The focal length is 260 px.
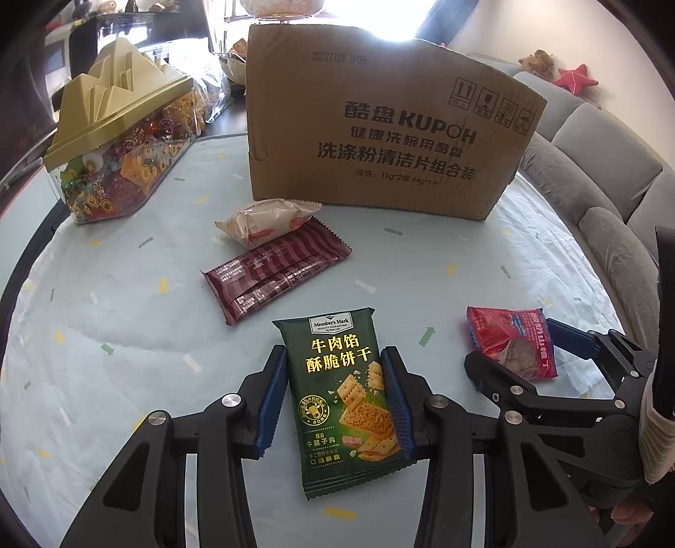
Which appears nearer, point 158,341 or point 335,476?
point 335,476

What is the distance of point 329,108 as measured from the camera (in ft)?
0.465

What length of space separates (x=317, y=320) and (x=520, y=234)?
26.2cm

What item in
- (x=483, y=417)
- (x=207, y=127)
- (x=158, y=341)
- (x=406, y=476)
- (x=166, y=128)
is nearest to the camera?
(x=483, y=417)

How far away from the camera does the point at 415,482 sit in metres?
0.099

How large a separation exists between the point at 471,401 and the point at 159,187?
33.3 cm

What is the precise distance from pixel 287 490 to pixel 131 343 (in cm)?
12.4

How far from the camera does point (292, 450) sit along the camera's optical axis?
0.106 m

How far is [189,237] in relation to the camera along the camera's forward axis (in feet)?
0.584

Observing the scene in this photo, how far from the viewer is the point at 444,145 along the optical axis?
16.5 cm

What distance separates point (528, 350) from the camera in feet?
0.442

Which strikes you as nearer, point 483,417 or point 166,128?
point 483,417

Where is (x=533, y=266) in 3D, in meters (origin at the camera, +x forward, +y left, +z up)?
(0.207, -0.202, 0.021)

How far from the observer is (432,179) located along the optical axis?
193 millimetres

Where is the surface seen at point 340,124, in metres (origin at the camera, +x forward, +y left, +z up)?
(0.153, -0.004, 0.111)

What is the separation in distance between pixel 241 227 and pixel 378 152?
0.368ft

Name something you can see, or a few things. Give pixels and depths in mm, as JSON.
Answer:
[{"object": "cream pastry packet", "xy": [265, 219], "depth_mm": 158}, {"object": "pale worktop", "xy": [126, 337], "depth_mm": 125}, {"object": "green cracker packet", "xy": [343, 400], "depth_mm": 104}, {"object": "cardboard box", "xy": [379, 135], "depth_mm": 161}, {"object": "maroon striped pack", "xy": [274, 271], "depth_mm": 156}]

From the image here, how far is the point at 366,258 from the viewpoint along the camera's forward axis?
0.183 m
